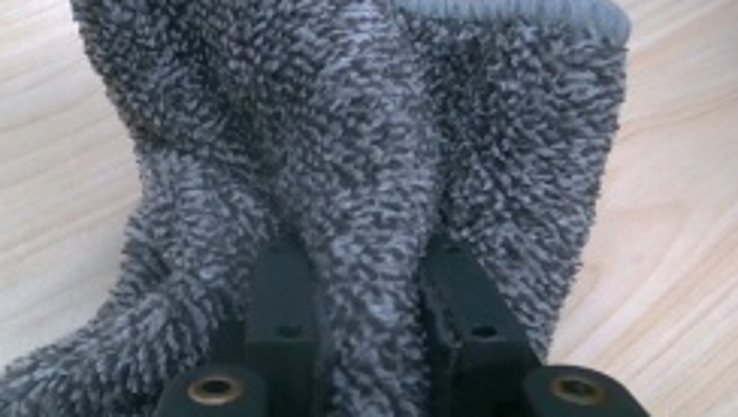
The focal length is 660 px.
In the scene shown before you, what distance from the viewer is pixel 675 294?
0.660ft

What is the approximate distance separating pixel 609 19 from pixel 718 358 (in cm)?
13.1

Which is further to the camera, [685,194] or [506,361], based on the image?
[685,194]

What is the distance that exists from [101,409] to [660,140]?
0.654 ft

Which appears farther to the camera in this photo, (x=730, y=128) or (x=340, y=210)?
(x=730, y=128)

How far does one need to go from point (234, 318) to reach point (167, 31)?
0.046m

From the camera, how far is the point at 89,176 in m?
0.179

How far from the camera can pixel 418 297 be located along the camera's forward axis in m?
0.089

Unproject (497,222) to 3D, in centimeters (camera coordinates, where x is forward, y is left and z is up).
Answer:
(10.3, -1.9, -0.2)

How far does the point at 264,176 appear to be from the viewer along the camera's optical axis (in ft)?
0.347

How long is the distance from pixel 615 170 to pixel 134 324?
0.170 m

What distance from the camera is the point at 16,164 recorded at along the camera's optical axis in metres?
0.176

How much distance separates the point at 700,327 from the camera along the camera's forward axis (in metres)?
0.197

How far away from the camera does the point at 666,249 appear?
0.208m

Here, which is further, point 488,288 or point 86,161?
point 86,161

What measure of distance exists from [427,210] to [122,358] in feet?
0.163

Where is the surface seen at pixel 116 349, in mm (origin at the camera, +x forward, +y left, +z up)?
(92, 37, -21)

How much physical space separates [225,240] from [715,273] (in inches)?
6.48

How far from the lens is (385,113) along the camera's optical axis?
0.095m

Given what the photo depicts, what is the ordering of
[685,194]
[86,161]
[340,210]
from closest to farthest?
[340,210] < [86,161] < [685,194]

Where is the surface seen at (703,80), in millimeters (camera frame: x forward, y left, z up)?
(247, -116, 45)

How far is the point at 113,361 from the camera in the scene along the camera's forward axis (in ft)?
0.301

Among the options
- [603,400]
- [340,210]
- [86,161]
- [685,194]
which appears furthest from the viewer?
[685,194]
